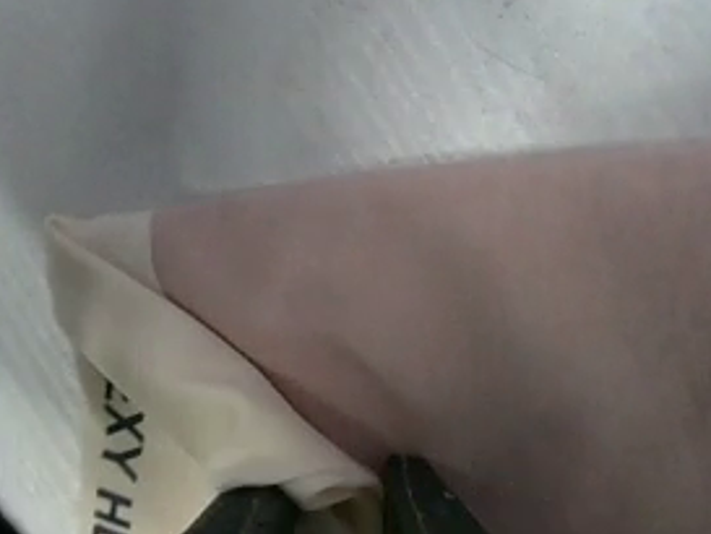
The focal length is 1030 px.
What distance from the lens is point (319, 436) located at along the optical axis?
0.141 metres

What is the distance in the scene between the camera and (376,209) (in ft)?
0.449

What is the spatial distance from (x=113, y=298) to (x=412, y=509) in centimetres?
5.9

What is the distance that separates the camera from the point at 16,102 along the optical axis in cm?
16.2

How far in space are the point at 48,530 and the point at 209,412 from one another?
0.058 metres

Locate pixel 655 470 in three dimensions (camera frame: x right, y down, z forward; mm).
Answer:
(37, 25, 126)

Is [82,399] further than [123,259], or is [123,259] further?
[82,399]

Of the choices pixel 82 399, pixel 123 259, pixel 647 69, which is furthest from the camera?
pixel 82 399

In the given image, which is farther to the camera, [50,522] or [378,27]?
[50,522]

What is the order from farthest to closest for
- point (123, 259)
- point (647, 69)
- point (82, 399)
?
1. point (82, 399)
2. point (123, 259)
3. point (647, 69)

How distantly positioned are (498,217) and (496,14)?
2.6 cm

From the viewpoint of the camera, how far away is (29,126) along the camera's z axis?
0.162 m

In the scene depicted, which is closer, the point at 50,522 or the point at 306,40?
the point at 306,40

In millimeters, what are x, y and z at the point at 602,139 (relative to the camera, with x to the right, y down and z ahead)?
(31, -16, 130)

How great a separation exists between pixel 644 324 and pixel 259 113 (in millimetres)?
61

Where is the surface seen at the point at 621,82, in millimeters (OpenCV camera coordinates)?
(33, -23, 128)

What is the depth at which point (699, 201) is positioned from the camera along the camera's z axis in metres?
0.120

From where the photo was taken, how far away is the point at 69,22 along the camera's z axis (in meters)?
0.155

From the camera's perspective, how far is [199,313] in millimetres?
146

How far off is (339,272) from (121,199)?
1.64 inches

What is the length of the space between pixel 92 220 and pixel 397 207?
0.049 m

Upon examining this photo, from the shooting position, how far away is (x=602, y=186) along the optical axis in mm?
125

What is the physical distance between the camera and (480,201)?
132 mm
